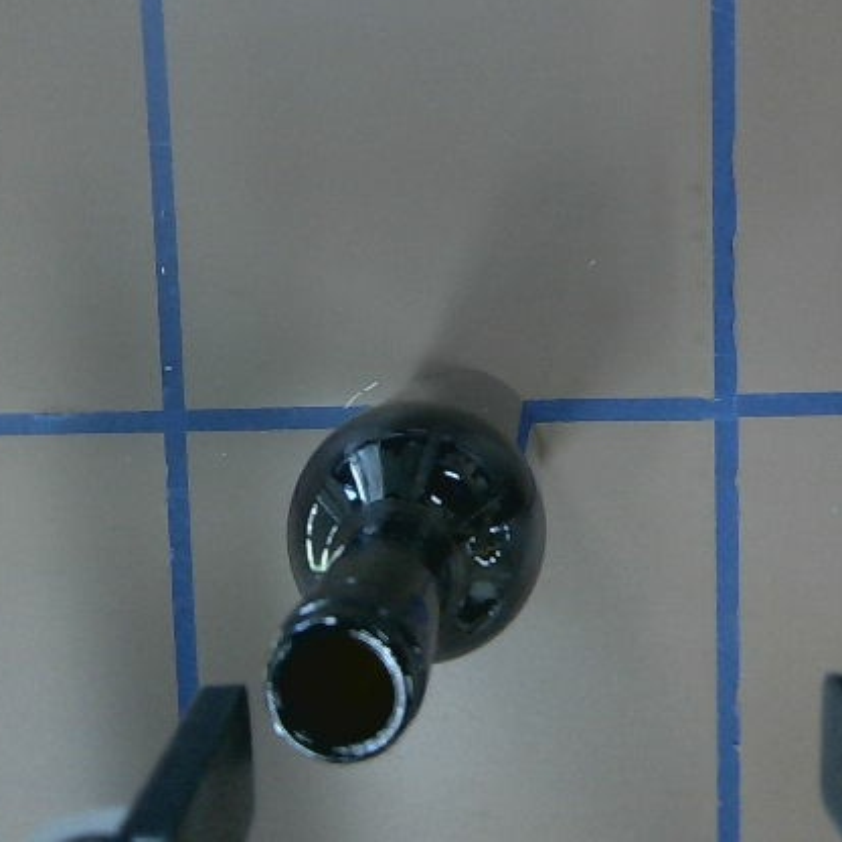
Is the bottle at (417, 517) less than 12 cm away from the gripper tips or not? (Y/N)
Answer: Y
